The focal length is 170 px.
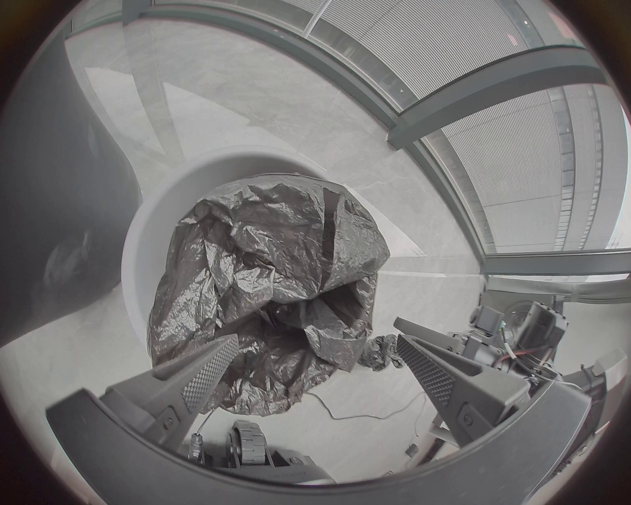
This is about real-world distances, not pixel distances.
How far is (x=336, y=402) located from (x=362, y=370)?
0.454ft

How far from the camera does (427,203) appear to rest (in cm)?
69.4

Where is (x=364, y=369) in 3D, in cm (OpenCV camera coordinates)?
(16.5, 39.0, 49.4)

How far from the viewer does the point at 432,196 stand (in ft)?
2.378

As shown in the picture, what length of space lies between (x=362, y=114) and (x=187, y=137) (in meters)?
0.599

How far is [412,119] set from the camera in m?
0.483

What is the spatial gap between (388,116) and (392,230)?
47.3 centimetres

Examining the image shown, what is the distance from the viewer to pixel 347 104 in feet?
1.639

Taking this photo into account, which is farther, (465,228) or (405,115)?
(465,228)

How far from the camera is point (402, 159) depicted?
622 mm

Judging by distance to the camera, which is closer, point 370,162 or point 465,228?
point 370,162

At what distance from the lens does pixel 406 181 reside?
62.1 cm

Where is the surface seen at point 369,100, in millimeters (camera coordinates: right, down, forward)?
(209, -594, 504)

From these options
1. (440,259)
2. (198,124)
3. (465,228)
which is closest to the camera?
(198,124)

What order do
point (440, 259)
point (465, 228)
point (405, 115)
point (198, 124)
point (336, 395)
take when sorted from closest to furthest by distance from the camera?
point (198, 124) → point (336, 395) → point (405, 115) → point (440, 259) → point (465, 228)

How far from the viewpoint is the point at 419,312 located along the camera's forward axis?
641 millimetres

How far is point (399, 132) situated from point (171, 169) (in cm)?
73.6

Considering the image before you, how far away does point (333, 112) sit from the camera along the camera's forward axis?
46.5 cm

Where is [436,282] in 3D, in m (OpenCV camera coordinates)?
(0.586, 0.138, 0.715)

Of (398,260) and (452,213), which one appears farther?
(452,213)

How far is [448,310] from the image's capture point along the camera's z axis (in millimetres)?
803

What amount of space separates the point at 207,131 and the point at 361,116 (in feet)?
1.758

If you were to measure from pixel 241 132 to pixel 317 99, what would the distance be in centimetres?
30.0
